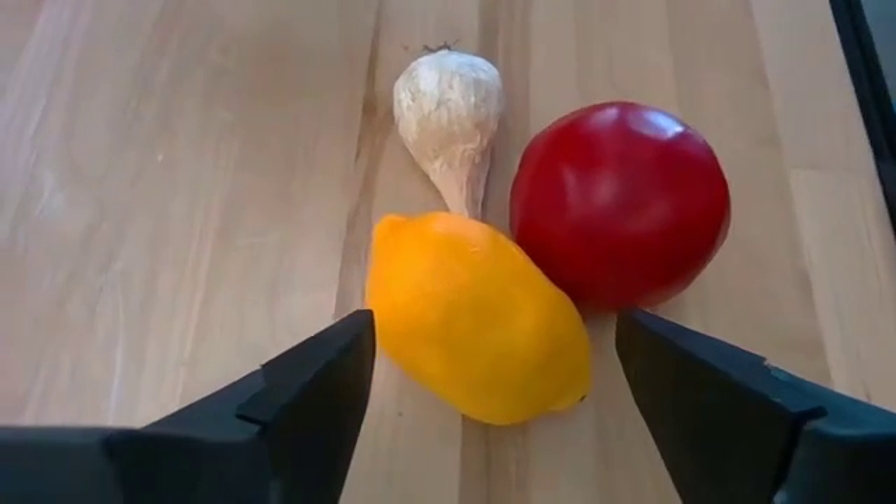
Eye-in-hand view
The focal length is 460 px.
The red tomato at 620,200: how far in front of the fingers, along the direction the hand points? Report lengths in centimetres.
3 centimetres

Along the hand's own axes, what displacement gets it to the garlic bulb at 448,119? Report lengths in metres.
Left 0.01 metres, then up 0.05 metres, then forward 0.07 metres

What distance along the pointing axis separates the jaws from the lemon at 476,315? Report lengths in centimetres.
1 centimetre

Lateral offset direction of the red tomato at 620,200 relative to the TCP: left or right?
Right

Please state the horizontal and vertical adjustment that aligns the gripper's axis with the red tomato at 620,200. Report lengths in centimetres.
Right 4 centimetres, then up 3 centimetres

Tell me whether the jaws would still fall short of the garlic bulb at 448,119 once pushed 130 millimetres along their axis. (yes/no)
No

